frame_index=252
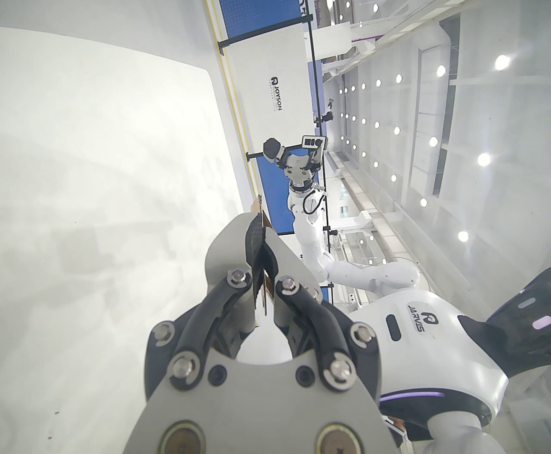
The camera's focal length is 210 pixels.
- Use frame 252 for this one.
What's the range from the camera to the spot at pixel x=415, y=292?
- 1.7ft
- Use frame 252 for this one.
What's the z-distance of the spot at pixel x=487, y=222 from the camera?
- 11.8ft
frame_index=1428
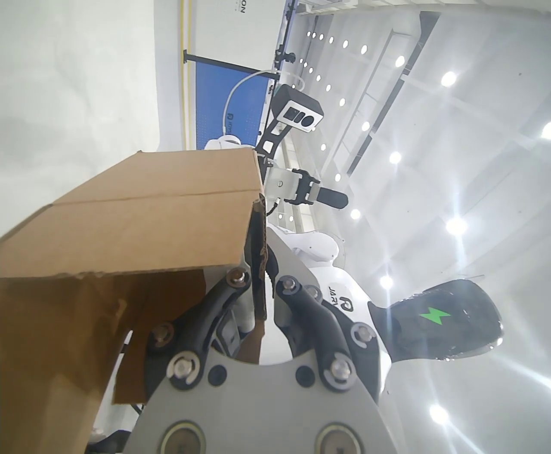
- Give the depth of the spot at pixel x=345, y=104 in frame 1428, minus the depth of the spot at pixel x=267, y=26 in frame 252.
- 10.7ft
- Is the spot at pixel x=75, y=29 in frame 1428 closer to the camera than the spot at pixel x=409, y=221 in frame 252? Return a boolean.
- true
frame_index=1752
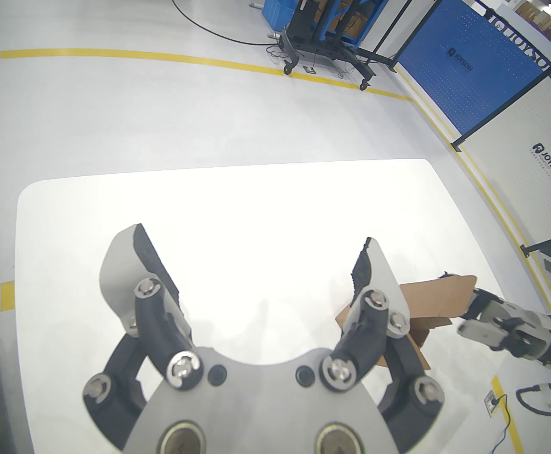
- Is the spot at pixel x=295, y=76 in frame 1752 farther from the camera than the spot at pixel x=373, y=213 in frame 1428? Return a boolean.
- false
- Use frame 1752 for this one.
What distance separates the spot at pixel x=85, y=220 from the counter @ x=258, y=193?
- 0.8ft
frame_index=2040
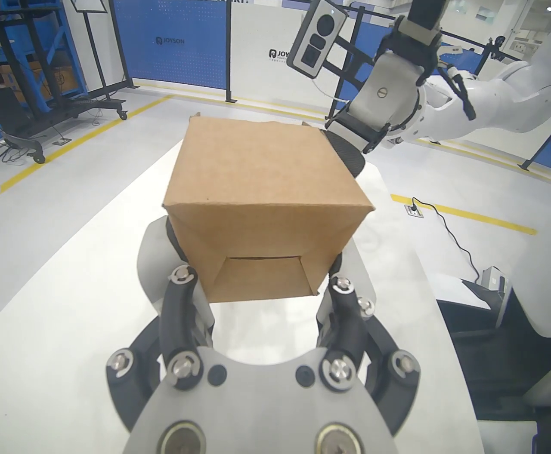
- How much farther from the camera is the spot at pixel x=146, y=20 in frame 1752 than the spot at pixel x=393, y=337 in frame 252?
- 3.5ft
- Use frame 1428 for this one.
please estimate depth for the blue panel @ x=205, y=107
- 9.3ft
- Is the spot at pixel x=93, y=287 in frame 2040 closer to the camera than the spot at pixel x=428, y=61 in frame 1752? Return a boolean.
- true
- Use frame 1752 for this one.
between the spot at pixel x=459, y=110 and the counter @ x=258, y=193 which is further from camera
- the spot at pixel x=459, y=110
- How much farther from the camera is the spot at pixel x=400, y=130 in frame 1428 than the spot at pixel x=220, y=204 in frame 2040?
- 14.7ft
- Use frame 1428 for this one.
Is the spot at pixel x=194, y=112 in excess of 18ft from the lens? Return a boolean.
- false
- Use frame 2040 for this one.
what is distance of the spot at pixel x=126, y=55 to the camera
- 8.8ft
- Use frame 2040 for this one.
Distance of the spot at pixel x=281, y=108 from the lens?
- 9.4ft
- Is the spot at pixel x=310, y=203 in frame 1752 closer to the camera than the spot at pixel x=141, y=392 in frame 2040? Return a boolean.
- false
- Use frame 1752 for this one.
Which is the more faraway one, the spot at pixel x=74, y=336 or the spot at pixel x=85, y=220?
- the spot at pixel x=85, y=220
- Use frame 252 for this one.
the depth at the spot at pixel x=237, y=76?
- 8.9ft
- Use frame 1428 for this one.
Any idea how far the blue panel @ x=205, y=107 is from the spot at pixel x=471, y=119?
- 15.2ft
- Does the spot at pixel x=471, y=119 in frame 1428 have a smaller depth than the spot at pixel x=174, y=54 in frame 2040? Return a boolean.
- false
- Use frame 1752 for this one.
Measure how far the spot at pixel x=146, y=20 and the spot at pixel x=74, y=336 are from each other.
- 7.7ft
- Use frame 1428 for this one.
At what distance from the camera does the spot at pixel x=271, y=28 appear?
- 7.2ft
